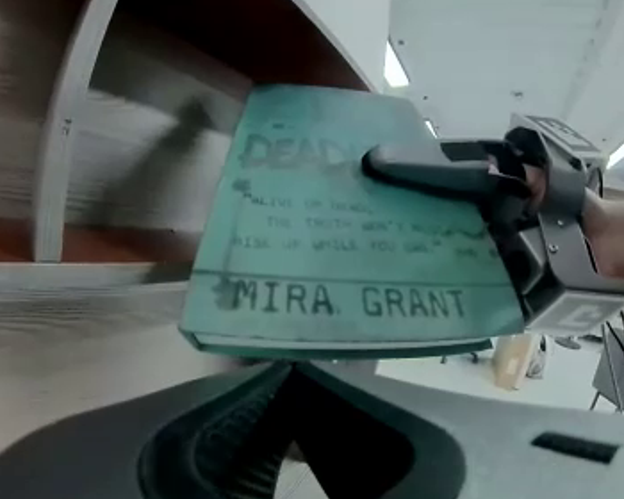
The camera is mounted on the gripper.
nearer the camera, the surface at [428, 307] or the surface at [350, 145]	the surface at [428, 307]
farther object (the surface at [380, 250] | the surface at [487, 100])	the surface at [487, 100]
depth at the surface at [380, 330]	0.11 m
